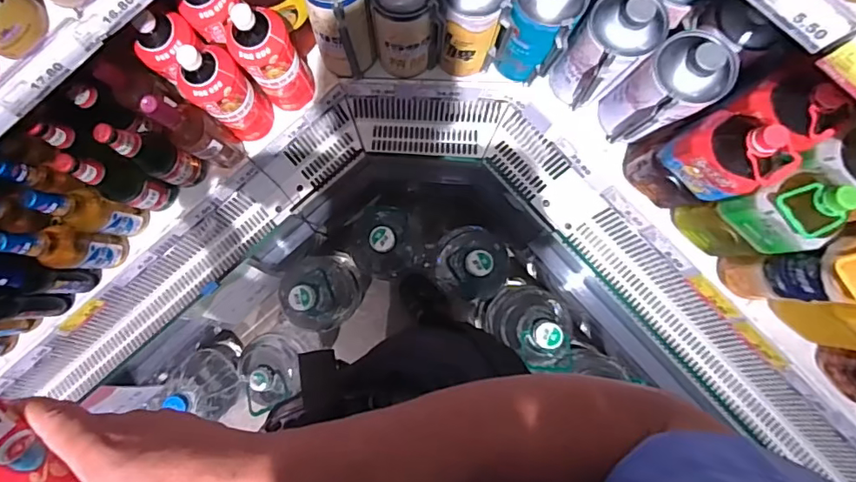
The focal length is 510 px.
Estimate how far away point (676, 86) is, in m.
0.75
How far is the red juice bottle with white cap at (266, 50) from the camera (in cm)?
85.1
